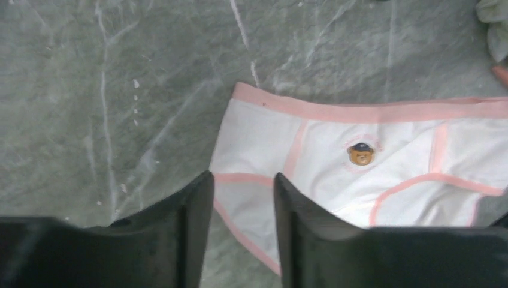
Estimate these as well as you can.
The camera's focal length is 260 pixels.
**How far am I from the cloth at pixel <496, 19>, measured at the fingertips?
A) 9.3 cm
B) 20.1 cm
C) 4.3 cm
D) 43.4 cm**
D) 43.4 cm

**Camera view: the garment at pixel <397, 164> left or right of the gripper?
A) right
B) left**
A) right

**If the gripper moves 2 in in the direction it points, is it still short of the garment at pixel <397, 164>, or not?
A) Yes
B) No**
A) Yes

